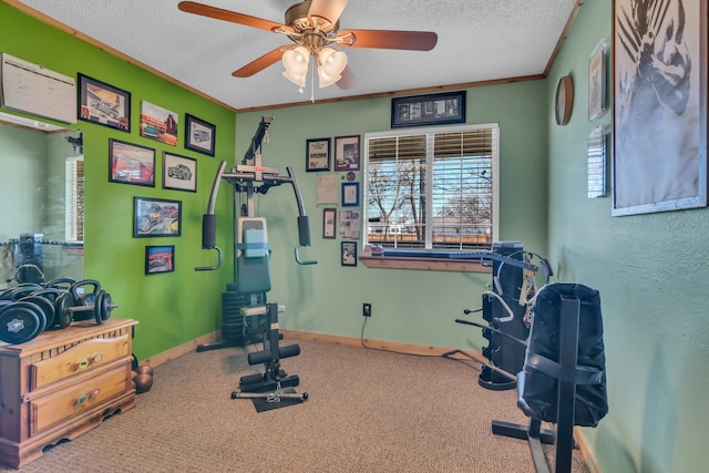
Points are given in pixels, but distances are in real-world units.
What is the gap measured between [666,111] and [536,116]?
2.12 meters

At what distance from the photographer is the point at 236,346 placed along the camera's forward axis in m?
3.46

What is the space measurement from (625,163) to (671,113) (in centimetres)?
32

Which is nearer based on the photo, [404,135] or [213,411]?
[213,411]

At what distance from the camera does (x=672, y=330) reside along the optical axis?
3.50 feet

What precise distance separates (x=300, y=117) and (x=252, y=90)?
0.57m

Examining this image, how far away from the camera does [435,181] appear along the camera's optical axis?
130 inches

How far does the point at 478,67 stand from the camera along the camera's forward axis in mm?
2824

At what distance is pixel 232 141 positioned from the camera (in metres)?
3.94

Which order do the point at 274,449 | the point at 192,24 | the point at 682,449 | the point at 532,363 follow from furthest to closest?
1. the point at 192,24
2. the point at 274,449
3. the point at 532,363
4. the point at 682,449

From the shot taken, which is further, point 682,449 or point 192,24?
point 192,24

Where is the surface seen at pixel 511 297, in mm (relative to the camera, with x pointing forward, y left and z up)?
(2215, -988, -384)

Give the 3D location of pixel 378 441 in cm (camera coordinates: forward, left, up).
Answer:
(196, -13, -115)

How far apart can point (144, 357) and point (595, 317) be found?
3167mm

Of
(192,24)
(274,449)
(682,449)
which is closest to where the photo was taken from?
(682,449)

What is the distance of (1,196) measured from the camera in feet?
6.82

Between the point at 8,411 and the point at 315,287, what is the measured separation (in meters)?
2.36

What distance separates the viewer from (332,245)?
361 centimetres

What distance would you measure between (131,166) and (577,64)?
126 inches

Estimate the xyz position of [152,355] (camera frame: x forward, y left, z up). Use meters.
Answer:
(2.98, 1.72, -1.01)

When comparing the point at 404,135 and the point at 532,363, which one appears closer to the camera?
the point at 532,363

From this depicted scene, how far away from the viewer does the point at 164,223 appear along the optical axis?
3.09 metres

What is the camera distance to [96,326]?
2150mm
